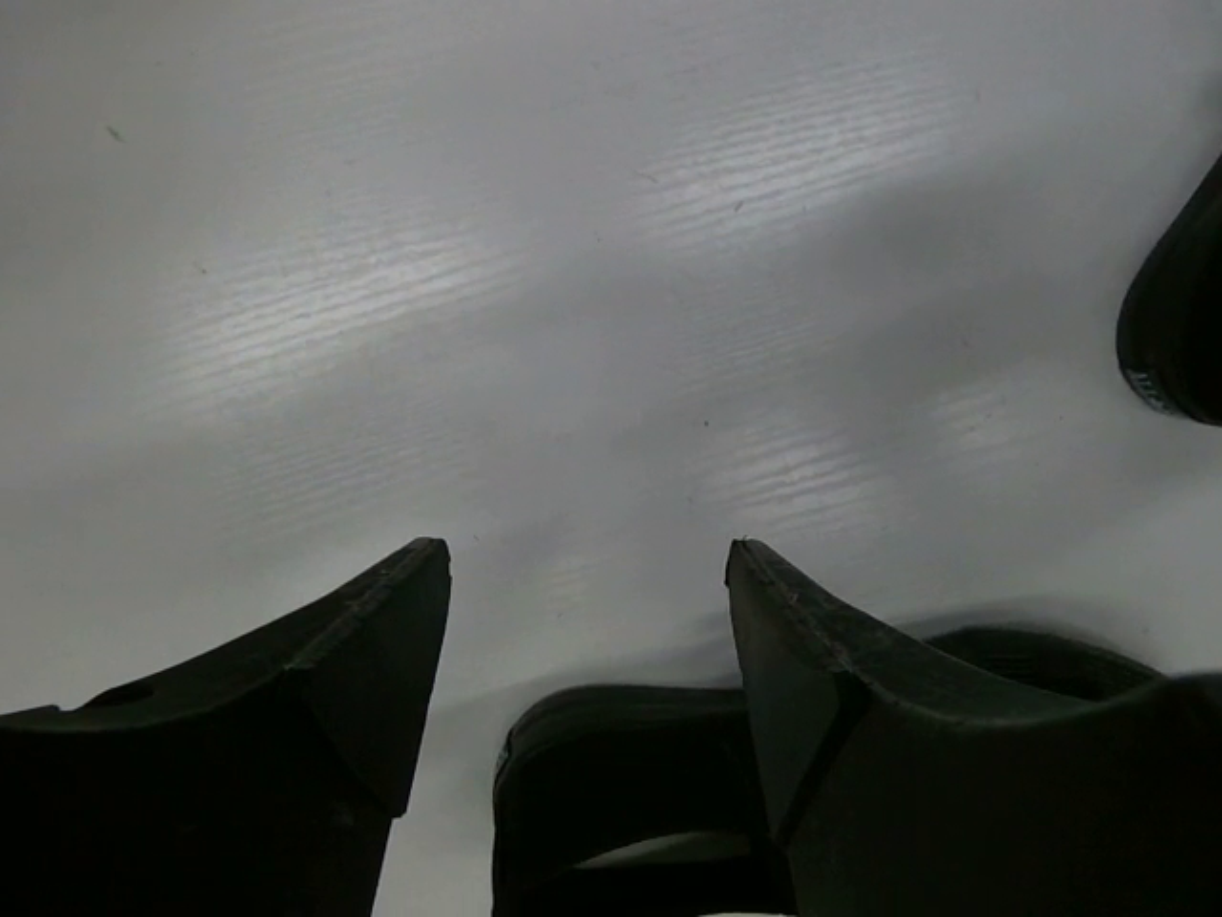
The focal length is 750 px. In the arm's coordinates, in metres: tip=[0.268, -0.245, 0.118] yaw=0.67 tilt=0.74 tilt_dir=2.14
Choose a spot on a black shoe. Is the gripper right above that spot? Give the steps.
Black shoe: at (1169, 333)
Where the gripper would land: (569, 470)
Offset right in the picture ≈ 0.194 m
Offset up in the picture ≈ 0.045 m
Picture right, in the arm's axes = (cos(yaw), sin(yaw)) = (cos(0.67), sin(0.67)) = (0.784, 0.621)
Picture up, in the arm's axes = (-sin(yaw), cos(yaw)) = (-0.621, 0.784)
Move = offset right × picture right + offset up × picture up = 0.194 × (0.784, 0.621) + 0.045 × (-0.621, 0.784) = (0.124, 0.156) m
Goal = tip + move = (0.268, -0.245) + (0.124, 0.156) = (0.392, -0.089) m
Distance to move = √(0.124² + 0.156²) = 0.199 m
Lined up (within 0.02 m)? 0.199 ≥ 0.02, so no
